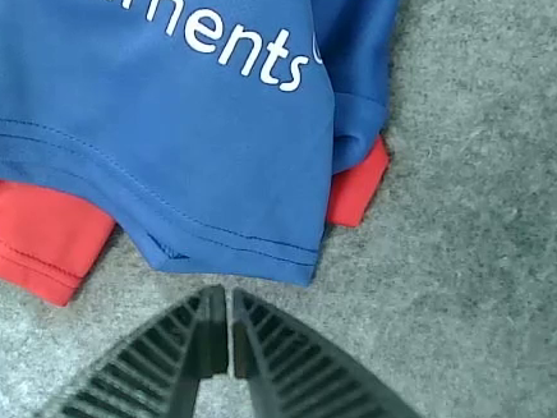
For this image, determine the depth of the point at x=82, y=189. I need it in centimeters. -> 23.5 cm.
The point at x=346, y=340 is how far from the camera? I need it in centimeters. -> 26.7 cm.
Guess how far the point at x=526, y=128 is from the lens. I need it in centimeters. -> 26.9 cm.
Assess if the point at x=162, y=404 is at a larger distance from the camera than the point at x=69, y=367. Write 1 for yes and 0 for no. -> 0
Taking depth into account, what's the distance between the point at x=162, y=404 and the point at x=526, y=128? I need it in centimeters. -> 23.1 cm.
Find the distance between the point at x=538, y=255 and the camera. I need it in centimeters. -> 26.3 cm.
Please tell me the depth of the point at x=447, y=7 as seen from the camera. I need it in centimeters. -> 27.9 cm.
